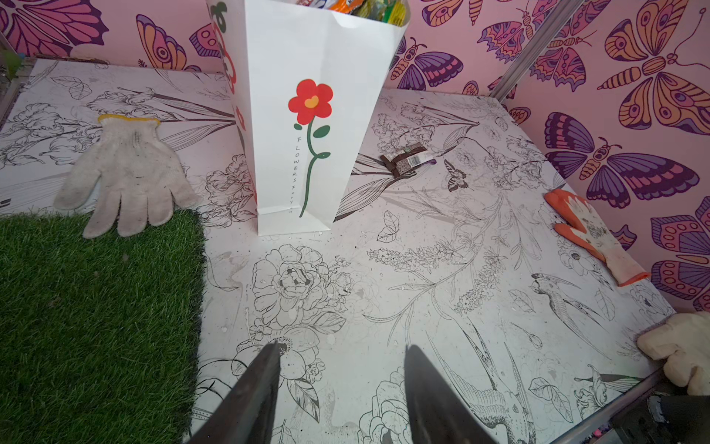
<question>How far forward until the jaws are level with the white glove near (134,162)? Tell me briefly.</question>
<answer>30 centimetres forward.</answer>
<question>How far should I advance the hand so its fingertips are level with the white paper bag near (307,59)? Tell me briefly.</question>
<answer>16 centimetres forward.</answer>
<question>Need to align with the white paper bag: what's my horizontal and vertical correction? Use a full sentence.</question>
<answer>2 centimetres to the left and 10 centimetres up should do it.</answer>
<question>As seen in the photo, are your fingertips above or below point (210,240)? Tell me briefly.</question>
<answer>In the photo, the fingertips are below point (210,240).</answer>
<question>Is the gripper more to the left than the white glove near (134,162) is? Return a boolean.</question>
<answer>False</answer>
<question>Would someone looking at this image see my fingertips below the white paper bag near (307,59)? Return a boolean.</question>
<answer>True.</answer>
